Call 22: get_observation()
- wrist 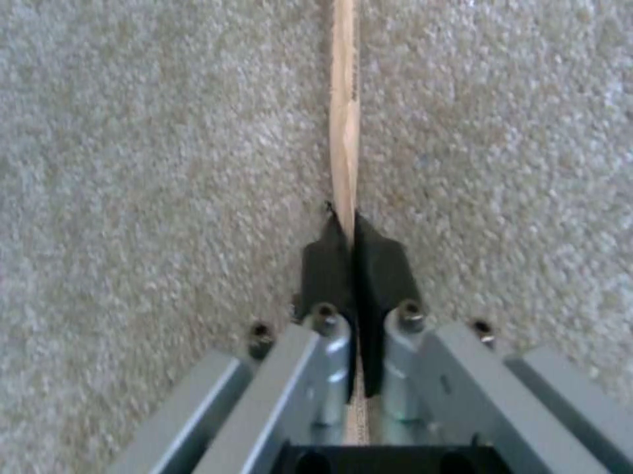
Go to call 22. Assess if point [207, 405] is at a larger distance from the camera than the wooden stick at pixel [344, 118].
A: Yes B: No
B

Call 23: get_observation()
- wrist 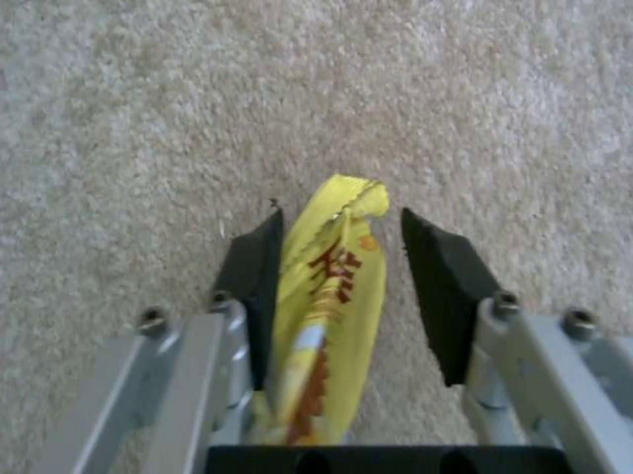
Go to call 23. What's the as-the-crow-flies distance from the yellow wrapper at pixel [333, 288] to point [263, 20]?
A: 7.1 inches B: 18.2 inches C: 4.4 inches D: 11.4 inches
C

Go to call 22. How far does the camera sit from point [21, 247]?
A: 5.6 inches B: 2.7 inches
A

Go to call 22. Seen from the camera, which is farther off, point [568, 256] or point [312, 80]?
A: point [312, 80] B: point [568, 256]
A

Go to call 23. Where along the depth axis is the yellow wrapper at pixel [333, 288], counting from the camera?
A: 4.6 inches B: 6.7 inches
A

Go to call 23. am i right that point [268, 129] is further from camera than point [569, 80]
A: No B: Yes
A

